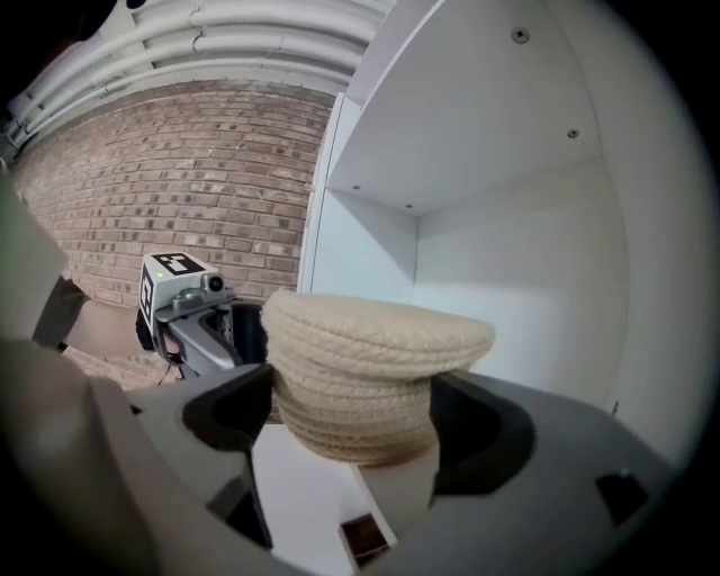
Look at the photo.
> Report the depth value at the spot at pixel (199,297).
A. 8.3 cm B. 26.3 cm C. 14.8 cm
C. 14.8 cm
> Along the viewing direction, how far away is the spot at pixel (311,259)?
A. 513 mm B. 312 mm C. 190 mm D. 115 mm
B. 312 mm
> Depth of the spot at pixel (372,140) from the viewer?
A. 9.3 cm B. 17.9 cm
B. 17.9 cm
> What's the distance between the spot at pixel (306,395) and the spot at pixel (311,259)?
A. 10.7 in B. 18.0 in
A. 10.7 in
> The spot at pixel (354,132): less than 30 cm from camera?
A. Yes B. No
A. Yes
